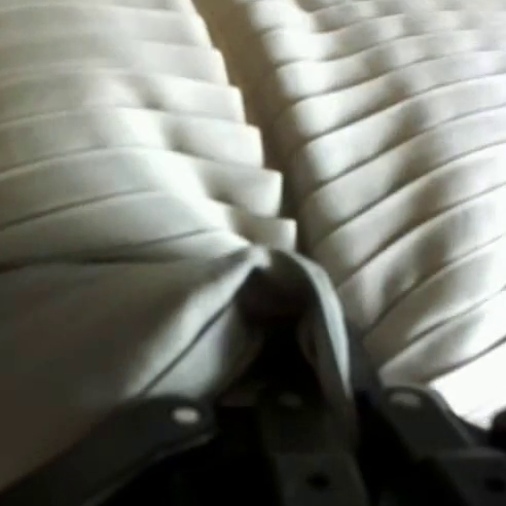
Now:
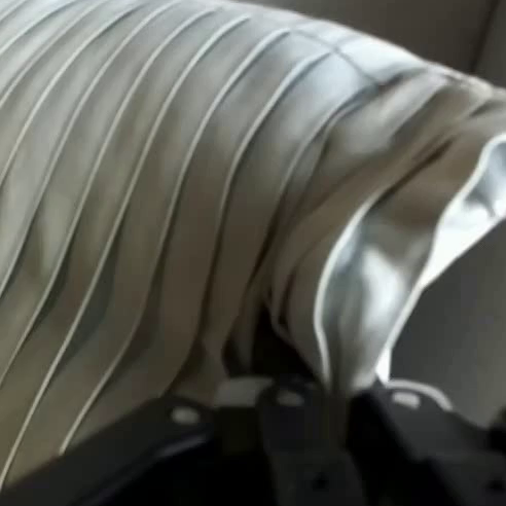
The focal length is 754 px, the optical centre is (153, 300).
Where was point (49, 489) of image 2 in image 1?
on the gripper
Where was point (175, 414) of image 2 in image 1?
on the gripper
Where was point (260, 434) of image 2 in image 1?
on the gripper
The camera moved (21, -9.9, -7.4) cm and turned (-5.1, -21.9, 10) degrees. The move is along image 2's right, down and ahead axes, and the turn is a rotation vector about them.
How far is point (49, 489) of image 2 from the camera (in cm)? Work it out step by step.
Same point in image 1: it moves with the camera, so can't triangulate
Depth by eye ≈ 10.2 cm
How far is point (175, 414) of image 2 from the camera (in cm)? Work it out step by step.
Same point in image 1: it moves with the camera, so can't triangulate
Depth by eye ≈ 11.9 cm
